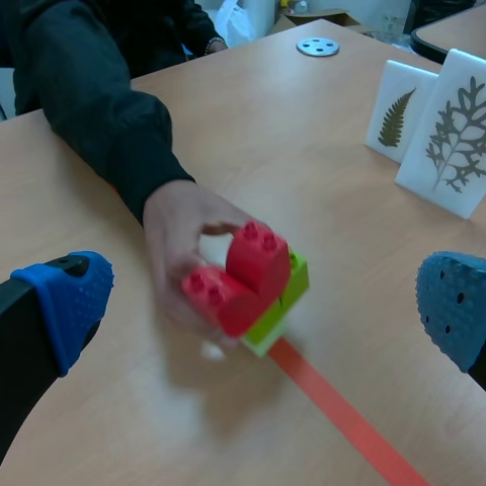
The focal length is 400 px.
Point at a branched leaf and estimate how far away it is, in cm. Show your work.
Position in the image: (465, 135)
Edge pixels: (450, 186), (477, 84)
Size in pixels = √((477 - 450)² + (186 - 84)²) = 106 px
Actual size ≈ 10.1 cm
Distance = focal length × actual size / size in pixels = 400 × 10.1 / 106 = 38.1 cm
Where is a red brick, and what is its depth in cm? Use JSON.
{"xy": [244, 276], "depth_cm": 23.6}
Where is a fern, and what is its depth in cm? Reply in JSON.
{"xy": [397, 117], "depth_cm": 45.3}
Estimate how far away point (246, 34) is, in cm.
177.3
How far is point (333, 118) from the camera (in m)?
0.525
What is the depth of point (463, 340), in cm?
9.3
